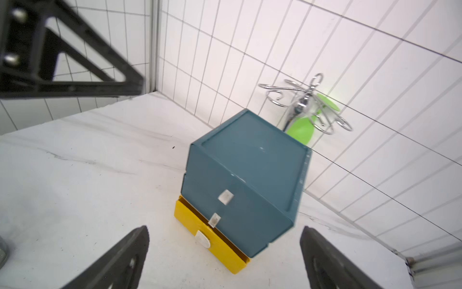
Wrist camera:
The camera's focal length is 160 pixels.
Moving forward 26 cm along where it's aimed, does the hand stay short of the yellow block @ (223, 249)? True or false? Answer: False.
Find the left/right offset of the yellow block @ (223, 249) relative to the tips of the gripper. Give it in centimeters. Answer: 0.4 to the left
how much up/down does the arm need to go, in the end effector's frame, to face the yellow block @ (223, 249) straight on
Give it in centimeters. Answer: 23.5 down
